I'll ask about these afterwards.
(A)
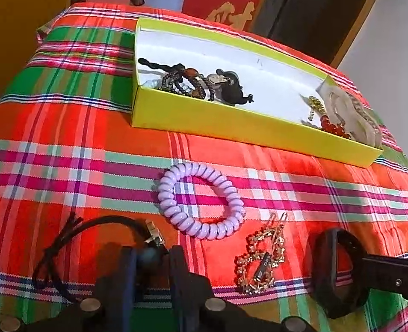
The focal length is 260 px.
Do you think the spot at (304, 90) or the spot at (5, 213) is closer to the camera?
the spot at (5, 213)
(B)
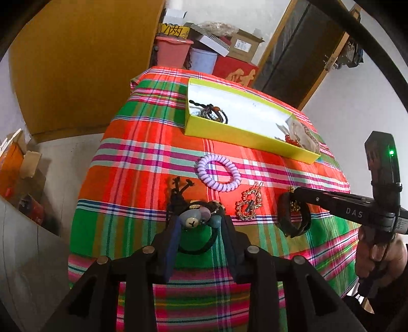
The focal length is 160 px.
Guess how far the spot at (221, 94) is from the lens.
300 millimetres
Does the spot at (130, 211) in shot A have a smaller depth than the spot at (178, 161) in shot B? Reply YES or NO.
YES
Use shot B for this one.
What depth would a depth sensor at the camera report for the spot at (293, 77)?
1482 millimetres
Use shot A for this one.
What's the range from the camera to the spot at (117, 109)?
185 millimetres
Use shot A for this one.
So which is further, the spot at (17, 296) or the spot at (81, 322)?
the spot at (17, 296)
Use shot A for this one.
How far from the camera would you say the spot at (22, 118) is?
149 millimetres
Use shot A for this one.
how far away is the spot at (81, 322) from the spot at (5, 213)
84 millimetres
